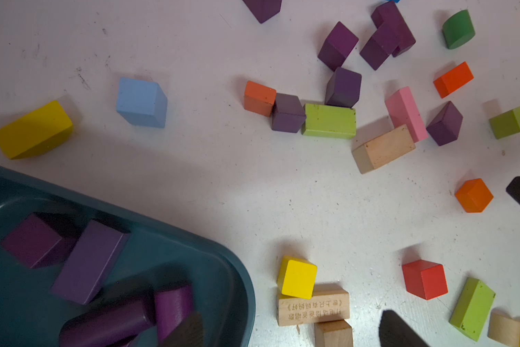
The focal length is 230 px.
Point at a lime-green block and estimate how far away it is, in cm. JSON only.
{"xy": [330, 121], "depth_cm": 25.4}
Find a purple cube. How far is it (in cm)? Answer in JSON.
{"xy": [342, 40], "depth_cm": 25.3}
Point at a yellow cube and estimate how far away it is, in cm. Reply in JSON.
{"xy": [27, 138], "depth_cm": 19.2}
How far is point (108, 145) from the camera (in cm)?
21.8
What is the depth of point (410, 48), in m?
0.303
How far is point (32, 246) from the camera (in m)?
0.172
